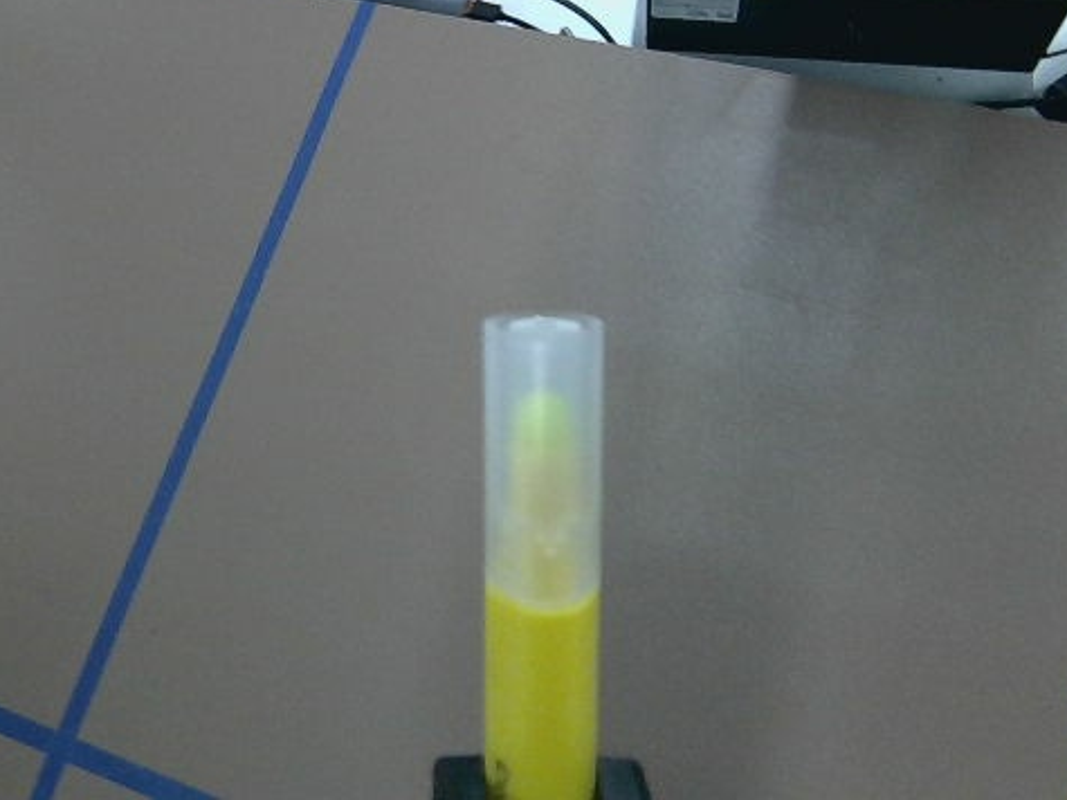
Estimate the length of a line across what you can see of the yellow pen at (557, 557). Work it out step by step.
True size ≈ 1.5 cm
Edges: (486, 557), (598, 557)
Apparent size = 598 − 486 = 112 px
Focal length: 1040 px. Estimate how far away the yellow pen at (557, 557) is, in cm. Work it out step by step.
Depth = focal length × true size ÷ apparent size = 1040 × 1.5 ÷ 112 = 13.9 cm
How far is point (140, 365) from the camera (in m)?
0.520
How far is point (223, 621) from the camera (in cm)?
46.4
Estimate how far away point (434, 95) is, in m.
0.552
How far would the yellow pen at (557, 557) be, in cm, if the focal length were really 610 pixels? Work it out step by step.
Depth = focal length × true size ÷ apparent size = 610 × 1.5 ÷ 112 = 8.2 cm
